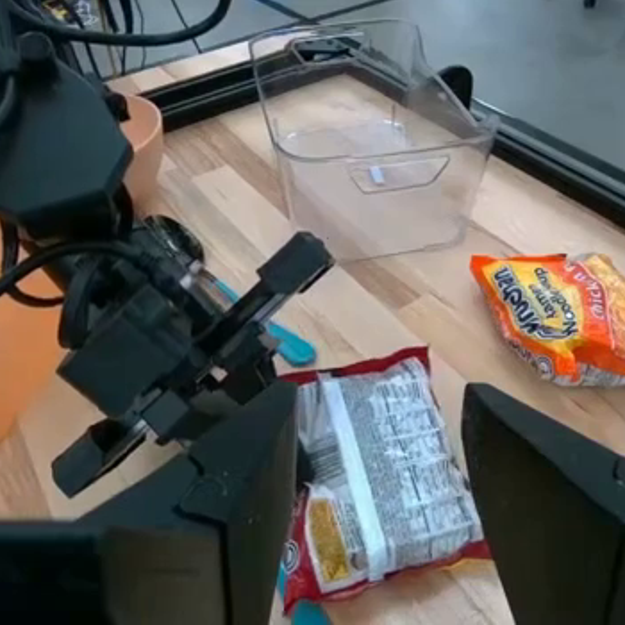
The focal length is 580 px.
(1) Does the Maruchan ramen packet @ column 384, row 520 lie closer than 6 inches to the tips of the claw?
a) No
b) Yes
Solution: a
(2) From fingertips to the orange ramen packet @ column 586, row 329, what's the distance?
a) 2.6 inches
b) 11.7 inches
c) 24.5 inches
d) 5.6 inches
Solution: b
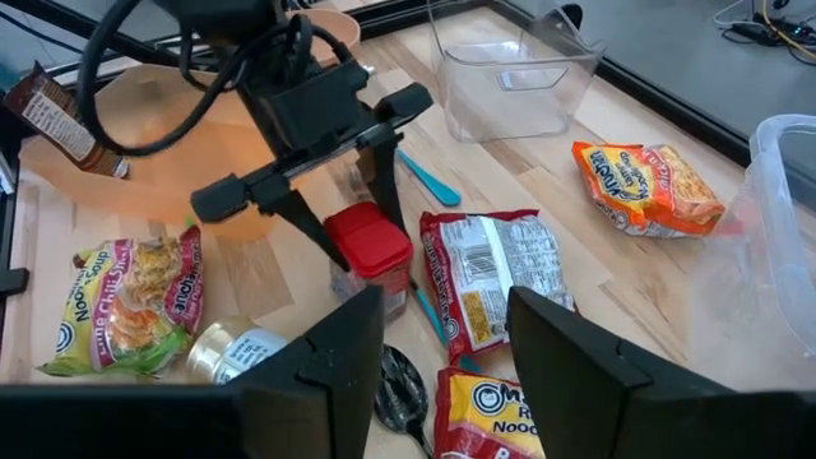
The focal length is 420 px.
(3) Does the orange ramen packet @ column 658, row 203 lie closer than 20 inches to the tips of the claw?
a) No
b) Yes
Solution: b
